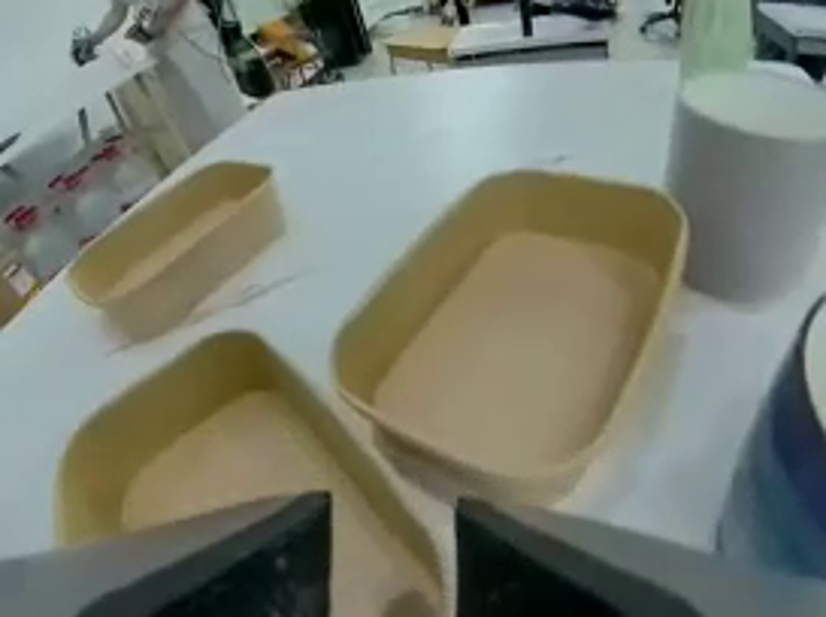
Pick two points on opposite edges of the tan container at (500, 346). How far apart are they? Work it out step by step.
Physical size ≈ 12.0 cm
Edge pixels: (413, 248), (635, 379)
Size in the image = √((635 − 413)² + (379 − 248)²) = 258 px
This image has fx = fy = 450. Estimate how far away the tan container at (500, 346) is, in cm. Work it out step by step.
Depth = focal length × physical size ÷ size in the image = 450 × 12.0 ÷ 258 = 20.9 cm
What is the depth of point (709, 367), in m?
0.18
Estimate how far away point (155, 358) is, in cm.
27.7
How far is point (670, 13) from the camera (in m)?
3.62
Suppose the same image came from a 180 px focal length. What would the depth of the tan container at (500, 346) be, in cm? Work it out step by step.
Depth = focal length × physical size ÷ size in the image = 180 × 12.0 ÷ 258 = 8.4 cm
